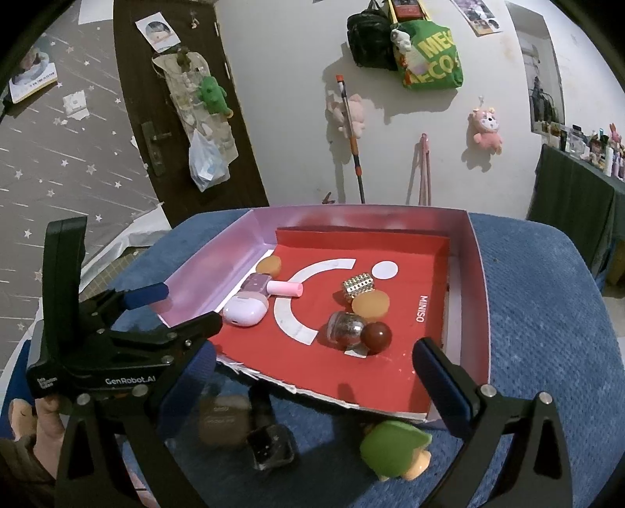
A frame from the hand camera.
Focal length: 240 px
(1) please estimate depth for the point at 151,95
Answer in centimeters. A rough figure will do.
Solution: 65
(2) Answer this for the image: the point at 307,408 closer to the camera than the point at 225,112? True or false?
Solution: True.
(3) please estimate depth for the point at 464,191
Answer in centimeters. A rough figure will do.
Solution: 115
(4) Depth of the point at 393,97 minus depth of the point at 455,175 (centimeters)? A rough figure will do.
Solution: -15
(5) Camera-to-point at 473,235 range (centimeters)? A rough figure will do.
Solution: 19
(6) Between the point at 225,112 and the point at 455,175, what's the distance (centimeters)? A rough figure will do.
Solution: 133
